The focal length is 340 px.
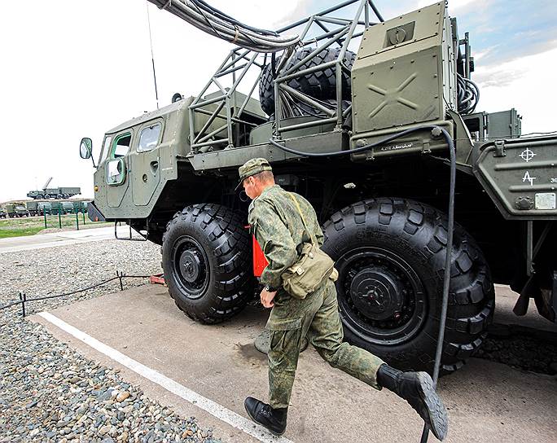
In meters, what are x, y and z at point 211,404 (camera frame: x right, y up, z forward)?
(-0.45, -1.24, 2.32)

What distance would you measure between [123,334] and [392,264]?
278 centimetres

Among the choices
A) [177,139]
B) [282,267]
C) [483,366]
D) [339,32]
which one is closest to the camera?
[282,267]

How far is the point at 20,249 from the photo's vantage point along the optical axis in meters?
10.3

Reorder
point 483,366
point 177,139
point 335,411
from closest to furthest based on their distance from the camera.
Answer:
point 335,411, point 483,366, point 177,139

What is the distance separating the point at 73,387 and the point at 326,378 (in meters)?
1.92

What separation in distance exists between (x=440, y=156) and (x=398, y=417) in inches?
68.2

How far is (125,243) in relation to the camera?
11.4m

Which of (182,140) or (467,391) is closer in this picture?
(467,391)

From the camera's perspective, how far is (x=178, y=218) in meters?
3.82

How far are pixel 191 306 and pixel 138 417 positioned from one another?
1501 mm

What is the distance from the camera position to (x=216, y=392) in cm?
246

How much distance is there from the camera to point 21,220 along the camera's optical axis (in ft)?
89.4

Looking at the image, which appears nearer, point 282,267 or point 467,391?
point 282,267

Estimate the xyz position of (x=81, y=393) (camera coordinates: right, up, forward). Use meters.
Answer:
(-1.44, -1.25, 2.50)

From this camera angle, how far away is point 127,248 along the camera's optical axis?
10.1 meters

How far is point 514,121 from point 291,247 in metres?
2.65

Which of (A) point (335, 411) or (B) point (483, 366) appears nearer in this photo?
(A) point (335, 411)

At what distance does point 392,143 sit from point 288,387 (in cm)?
168

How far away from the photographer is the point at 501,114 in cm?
312

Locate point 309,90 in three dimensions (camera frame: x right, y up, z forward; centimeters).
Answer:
(32, 132, 347)

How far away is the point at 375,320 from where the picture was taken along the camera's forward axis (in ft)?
8.32

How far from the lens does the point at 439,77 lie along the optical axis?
7.11 feet
